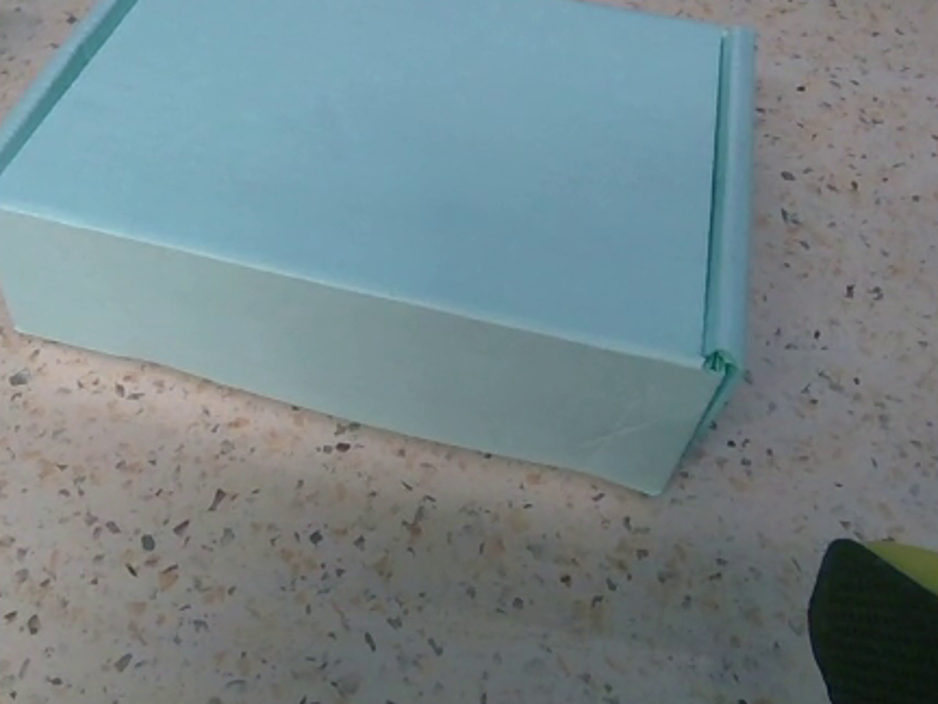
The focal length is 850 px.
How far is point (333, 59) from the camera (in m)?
0.193
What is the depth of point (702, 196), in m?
0.168
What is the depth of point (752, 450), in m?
0.182
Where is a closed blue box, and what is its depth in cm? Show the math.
Position in the image: (361, 198)
Edges: (27, 97), (746, 274)
Span in the image = √((746 − 27)² + (274 − 97)²) = 740 px
Physical span ≈ 15.2 cm
Distance = focal length × physical span / span in the image = 850 × 15.2 / 740 = 17.5 cm
